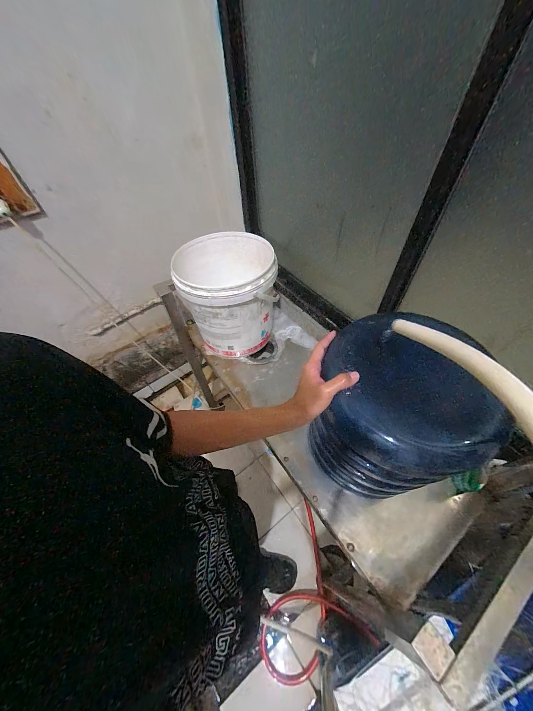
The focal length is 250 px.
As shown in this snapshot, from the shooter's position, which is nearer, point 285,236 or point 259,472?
point 285,236

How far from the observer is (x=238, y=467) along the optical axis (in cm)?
134.0

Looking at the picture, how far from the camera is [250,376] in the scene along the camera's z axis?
0.838 meters

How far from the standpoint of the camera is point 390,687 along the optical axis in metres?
0.509

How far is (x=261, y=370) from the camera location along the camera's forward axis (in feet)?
2.789

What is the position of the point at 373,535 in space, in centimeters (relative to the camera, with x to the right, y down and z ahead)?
(24.8, 41.7, 58.0)

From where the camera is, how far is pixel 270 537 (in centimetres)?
116.7

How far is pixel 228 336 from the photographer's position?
797mm

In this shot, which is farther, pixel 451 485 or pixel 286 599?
pixel 286 599

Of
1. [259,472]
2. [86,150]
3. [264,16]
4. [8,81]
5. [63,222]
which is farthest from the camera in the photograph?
[259,472]

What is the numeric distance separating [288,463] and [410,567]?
0.328 metres

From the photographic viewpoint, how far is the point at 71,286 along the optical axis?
1022mm

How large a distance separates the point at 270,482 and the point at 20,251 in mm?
1406

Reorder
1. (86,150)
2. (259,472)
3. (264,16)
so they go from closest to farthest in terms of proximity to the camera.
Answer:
(264,16) → (86,150) → (259,472)

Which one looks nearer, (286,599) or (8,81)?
(8,81)

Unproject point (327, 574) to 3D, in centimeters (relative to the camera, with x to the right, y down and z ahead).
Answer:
(25.7, 92.5, 105.7)

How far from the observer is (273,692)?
89.6 cm

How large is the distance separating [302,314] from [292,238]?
11.81 inches

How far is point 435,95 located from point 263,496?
4.905 feet

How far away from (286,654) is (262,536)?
1.230ft

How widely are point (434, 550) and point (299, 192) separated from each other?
0.989 meters

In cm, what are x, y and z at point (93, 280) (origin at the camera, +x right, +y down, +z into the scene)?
(-71.7, -30.9, 103.4)

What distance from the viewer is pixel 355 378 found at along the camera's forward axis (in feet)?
1.173
